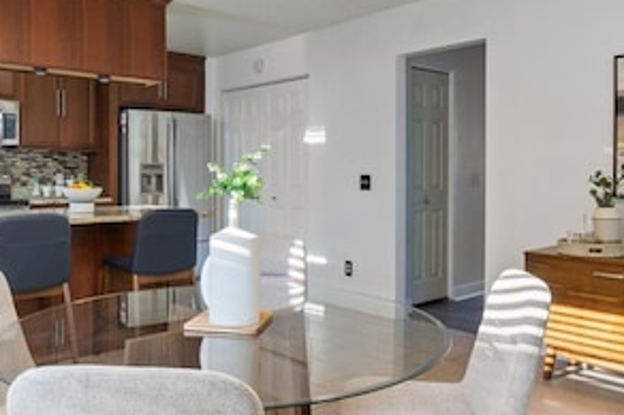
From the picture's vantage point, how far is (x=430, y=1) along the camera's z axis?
4491 millimetres

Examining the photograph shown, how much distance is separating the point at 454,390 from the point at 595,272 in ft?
5.26

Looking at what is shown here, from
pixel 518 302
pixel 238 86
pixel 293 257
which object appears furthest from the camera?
pixel 238 86

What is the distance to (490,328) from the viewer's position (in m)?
1.91

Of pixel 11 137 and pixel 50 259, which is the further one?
pixel 11 137

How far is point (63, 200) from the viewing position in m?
5.60

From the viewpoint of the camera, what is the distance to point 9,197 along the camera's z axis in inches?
217

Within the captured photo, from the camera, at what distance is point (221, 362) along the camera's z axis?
1676 mm

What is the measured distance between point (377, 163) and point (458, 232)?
4.46 feet

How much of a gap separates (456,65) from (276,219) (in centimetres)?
227

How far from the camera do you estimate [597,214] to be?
134 inches

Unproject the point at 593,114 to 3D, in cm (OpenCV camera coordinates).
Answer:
(165, -55, 364)

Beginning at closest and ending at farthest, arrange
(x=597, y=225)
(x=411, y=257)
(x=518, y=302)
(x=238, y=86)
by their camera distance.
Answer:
(x=518, y=302) < (x=597, y=225) < (x=411, y=257) < (x=238, y=86)

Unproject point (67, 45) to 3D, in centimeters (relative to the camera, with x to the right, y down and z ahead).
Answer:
(-162, -107, 408)

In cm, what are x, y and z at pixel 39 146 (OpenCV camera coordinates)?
(-238, -54, 542)

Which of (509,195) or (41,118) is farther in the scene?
(41,118)

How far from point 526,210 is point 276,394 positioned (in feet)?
9.58

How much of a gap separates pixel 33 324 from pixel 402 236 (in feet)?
10.4

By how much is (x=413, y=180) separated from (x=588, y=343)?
7.67 feet

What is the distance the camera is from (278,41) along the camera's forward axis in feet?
19.6

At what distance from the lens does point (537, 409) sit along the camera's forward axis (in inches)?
121

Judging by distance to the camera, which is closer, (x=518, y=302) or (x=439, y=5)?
(x=518, y=302)

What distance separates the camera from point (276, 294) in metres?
2.63
